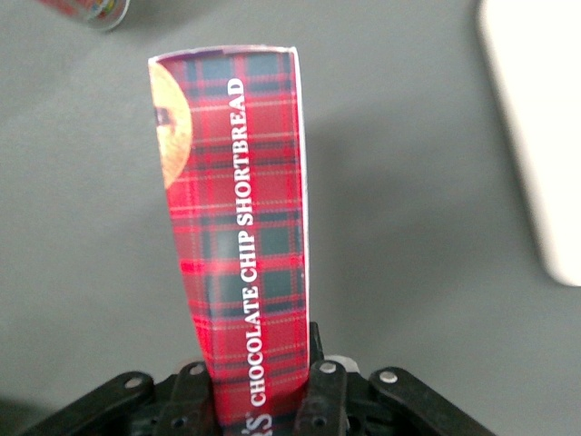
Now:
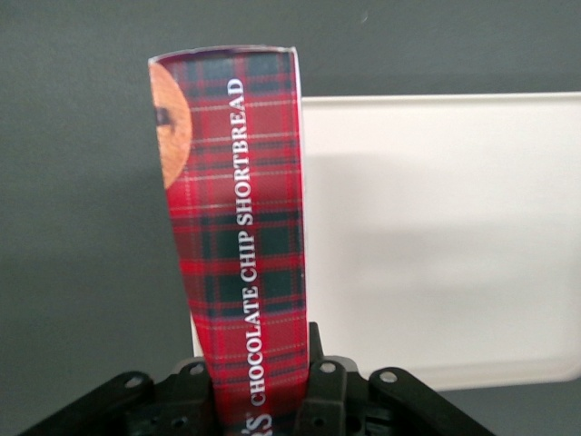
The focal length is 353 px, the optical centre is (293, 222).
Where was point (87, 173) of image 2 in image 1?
[413, 88]
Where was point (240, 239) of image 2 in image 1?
moved
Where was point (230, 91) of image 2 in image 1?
moved
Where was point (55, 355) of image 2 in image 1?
[425, 301]
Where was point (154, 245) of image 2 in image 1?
[502, 144]
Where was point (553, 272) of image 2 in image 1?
out of view
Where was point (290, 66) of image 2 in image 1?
moved
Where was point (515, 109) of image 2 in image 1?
out of view
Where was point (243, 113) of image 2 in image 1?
moved
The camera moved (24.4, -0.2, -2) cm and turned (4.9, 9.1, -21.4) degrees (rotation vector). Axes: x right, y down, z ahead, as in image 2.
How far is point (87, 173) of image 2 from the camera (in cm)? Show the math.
Match in image 1: (413, 88)
Lens distortion: small
Without the rotation = (413, 88) rotated by (-4.9, -9.1, 21.4) degrees = (384, 165)
Parallax in x = 384 − 87 = 297 px
Pixels from centre = 384 − 293 = 91 px
Depth = (focal length × move right − pixels from centre × move ahead) / parallax = (353 × 24.4 − 91 × (-2)) / 297 = (8613.2 − (-182)) / 297 = 8795.2 / 297 = 29.6 cm
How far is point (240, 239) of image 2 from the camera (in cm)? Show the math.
Match in image 1: it moved, so can't triangulate
Depth by eye ≈ 9.4 cm
